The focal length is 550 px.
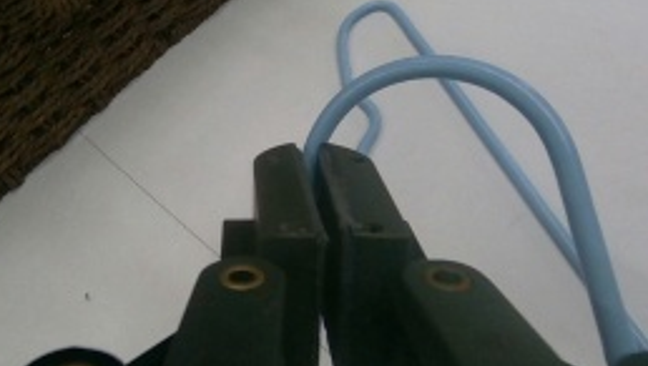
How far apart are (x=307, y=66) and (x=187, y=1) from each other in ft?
0.23

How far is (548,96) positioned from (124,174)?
0.18 m

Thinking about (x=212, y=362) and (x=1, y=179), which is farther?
(x=1, y=179)

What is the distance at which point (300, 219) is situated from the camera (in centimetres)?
7.7

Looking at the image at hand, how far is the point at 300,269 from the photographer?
75 millimetres

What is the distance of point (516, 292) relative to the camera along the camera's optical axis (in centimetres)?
19.4

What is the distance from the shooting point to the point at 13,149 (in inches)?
8.81

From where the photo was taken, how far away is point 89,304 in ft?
0.67

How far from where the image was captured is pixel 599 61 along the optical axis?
0.24 m

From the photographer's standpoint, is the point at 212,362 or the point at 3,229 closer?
the point at 212,362

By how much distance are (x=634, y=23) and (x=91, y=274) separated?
0.25 metres

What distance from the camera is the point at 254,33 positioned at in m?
0.27

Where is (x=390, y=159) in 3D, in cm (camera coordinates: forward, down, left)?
(22.4, -1.0, -2.6)

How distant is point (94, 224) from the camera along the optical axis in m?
0.22

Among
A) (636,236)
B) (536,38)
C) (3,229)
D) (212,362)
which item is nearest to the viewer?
(212,362)

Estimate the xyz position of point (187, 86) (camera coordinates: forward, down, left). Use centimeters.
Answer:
(25.5, -4.7, 6.6)

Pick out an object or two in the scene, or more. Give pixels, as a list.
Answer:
- blue hook [465,78]
